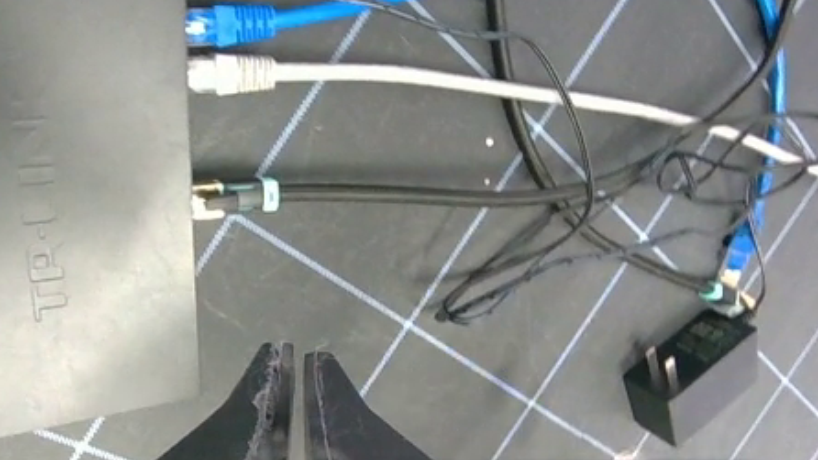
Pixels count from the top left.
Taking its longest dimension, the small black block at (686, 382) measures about 86 millimeters.
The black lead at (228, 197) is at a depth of 250 millimeters.
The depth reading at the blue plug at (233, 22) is 238 millimeters.
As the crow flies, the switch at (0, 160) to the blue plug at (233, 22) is 87 millimeters.
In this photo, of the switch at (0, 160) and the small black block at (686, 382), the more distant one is the small black block.
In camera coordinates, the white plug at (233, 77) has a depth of 243 millimeters.
